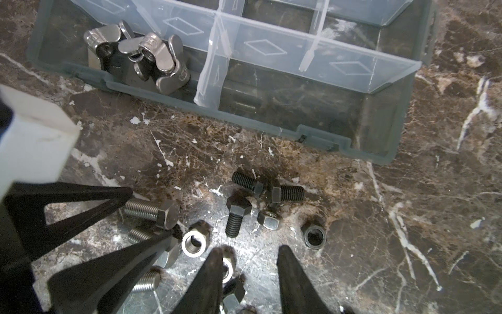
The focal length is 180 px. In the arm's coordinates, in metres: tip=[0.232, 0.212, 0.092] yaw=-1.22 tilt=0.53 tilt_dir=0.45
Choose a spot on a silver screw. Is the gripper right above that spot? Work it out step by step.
Silver screw: pixel (152, 212)
Spot straight below the gripper: (255, 218)
Gap right in the picture ≈ -0.097 m
Gap up in the picture ≈ 0.006 m
Picture right, in the arm's axes = (cos(yaw), sin(yaw)) = (cos(-1.22), sin(-1.22)) = (0.344, -0.939)
Picture up, in the arm's axes = (-sin(yaw), cos(yaw)) = (0.939, 0.344)
Move = gap right * picture right + gap up * picture up = -0.097 * (0.344, -0.939) + 0.006 * (0.939, 0.344) = (-0.028, 0.093) m
Target = tip + move = (0.232, 0.212) + (-0.028, 0.093) = (0.204, 0.305) m
Distance to move = sqrt((-0.028)^2 + 0.093^2) = 0.097 m
Lined up (within 0.02 m)? 0.097 >= 0.02, so no
